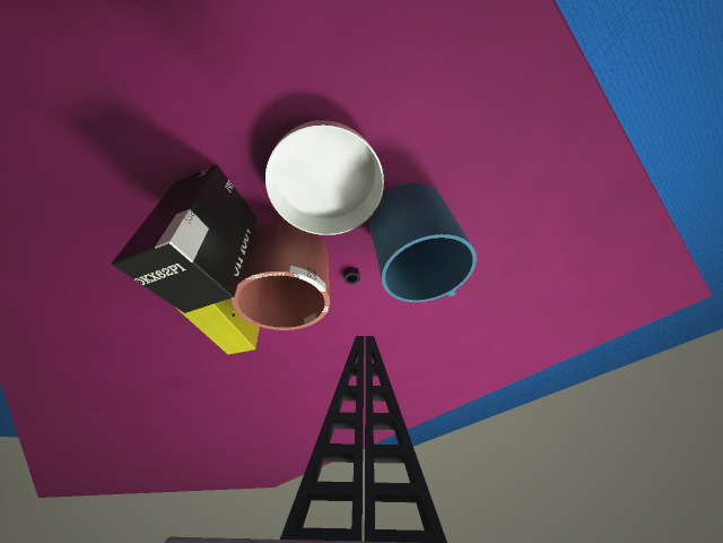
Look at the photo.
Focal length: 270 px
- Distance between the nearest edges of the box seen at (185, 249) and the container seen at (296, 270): 1.2 cm
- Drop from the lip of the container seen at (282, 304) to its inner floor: 6.4 cm
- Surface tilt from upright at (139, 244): 0 degrees
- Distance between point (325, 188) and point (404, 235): 8.7 cm
